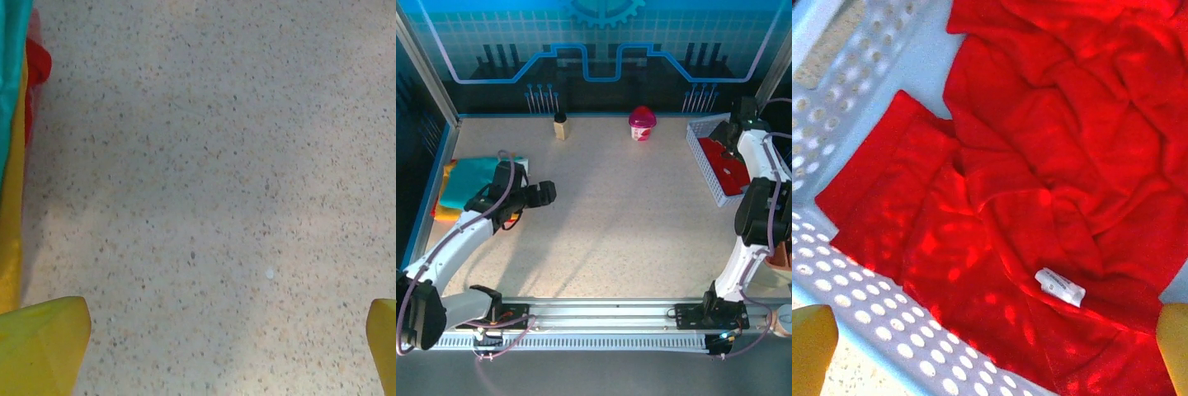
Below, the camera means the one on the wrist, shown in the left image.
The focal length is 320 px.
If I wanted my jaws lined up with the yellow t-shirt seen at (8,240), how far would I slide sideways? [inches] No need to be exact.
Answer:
4 inches left, roughly.
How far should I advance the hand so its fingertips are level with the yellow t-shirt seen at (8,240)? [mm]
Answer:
The yellow t-shirt seen at (8,240) is 62 millimeters ahead.
